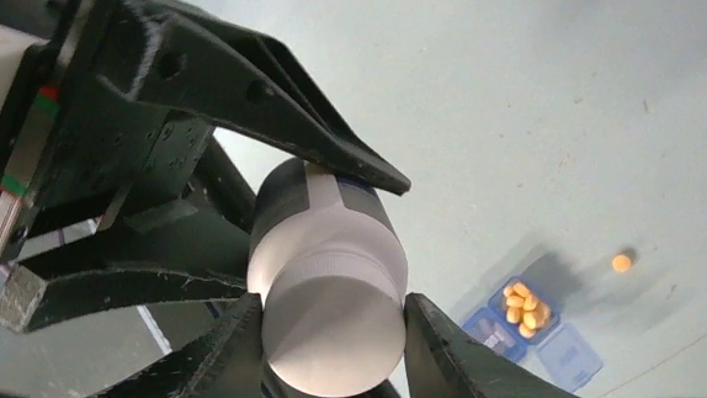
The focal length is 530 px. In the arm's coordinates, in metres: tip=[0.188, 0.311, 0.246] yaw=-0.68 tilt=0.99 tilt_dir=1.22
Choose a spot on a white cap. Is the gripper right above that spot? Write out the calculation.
White cap: pixel (334, 317)
Going straight down, the gripper lands at: (334, 303)
Gap right in the picture ≈ 0.007 m
Gap up in the picture ≈ -0.002 m
Picture right, in the arm's axes = (cos(yaw), sin(yaw)) = (cos(-0.68), sin(-0.68)) = (0.778, -0.629)
Picture up, in the arm's axes = (-sin(yaw), cos(yaw)) = (0.629, 0.778)
Move = gap right × picture right + gap up × picture up = 0.007 × (0.778, -0.629) + (-0.002) × (0.629, 0.778) = (0.004, -0.006) m
New position = tip + move = (0.188, 0.311) + (0.004, -0.006) = (0.192, 0.305) m
Distance to move = √(0.004² + (-0.006)²) = 0.007 m
Lined up (within 0.02 m)? 0.007 < 0.02, so yes
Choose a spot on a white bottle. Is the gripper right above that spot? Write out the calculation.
White bottle: pixel (327, 255)
Going straight down, the gripper lands at: (334, 303)
Gap right in the picture ≈ 0.004 m
Gap up in the picture ≈ 0.013 m
Picture right, in the arm's axes = (cos(yaw), sin(yaw)) = (cos(-0.68), sin(-0.68)) = (0.778, -0.629)
Picture up, in the arm's axes = (-sin(yaw), cos(yaw)) = (0.629, 0.778)
Move = gap right × picture right + gap up × picture up = 0.004 × (0.778, -0.629) + 0.013 × (0.629, 0.778) = (0.011, 0.008) m
New position = tip + move = (0.188, 0.311) + (0.011, 0.008) = (0.199, 0.319) m
Distance to move = √(0.011² + 0.008²) = 0.014 m
Lined up (within 0.02 m)? 0.014 < 0.02, so yes
